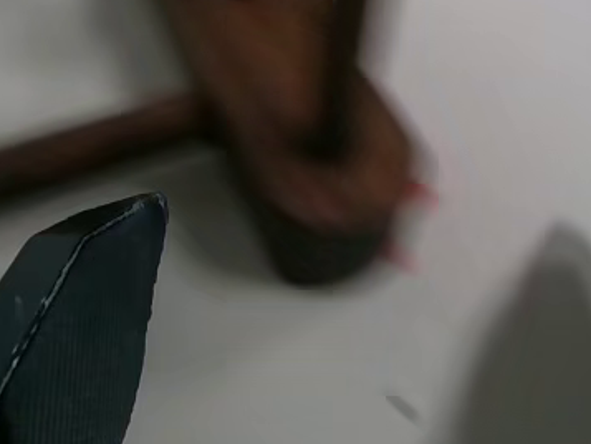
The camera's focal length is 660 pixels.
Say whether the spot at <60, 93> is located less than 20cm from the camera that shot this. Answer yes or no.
yes
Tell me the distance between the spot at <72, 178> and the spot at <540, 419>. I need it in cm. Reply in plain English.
Just about 8.0cm.
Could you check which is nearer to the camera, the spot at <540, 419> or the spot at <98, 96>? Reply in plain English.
The spot at <540, 419>, I think.
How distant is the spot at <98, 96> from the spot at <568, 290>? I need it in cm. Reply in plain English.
Straight line: 8.6cm.
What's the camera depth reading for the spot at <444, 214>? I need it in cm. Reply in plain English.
Depth: 10.8cm.
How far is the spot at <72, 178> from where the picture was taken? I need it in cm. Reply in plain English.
Around 10.8cm.
